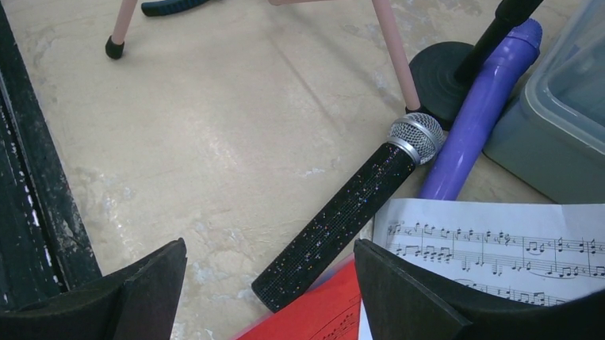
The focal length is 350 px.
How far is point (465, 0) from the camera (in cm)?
42.6
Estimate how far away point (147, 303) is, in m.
0.098
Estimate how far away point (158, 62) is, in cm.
41.7
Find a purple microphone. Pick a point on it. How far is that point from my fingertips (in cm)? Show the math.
Where the fingertips would meet: at (269, 250), depth: about 14.6 cm
Purple microphone: at (515, 54), depth: about 32.7 cm
Ahead = object depth - fingertip depth = 32.7 - 14.6 = 18.1 cm
Right of the fingertips: about 23.3 cm
Down from the fingertips: about -14.2 cm
Total distance = sqrt(ahead^2 + right^2 + down^2) = sqrt(18.1^2 + 23.3^2 + (-14.2)^2) = 32.7 cm
